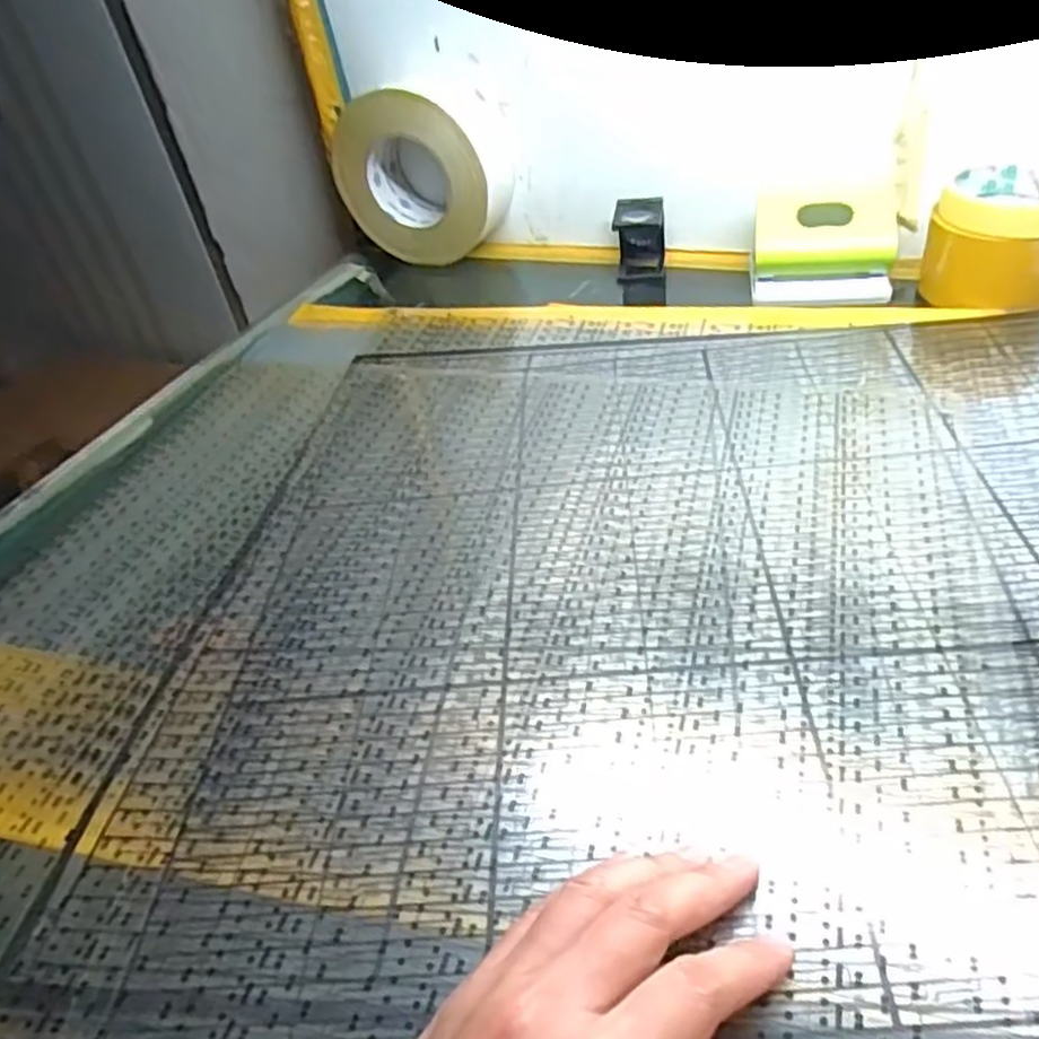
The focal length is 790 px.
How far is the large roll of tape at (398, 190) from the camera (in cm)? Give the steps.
Edges: (331, 174), (513, 174)
True size ~ 15.8 cm
Size in the image = 513 - 331 = 182 px
Distance from the camera = focal length * true size / size in the image = 790 * 15.8 / 182 = 68.6 cm
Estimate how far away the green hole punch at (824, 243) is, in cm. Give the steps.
Edges: (752, 246), (899, 246)
True size ~ 10.6 cm
Size in the image = 899 - 752 = 147 px
Distance from the camera = focal length * true size / size in the image = 790 * 10.6 / 147 = 57.0 cm
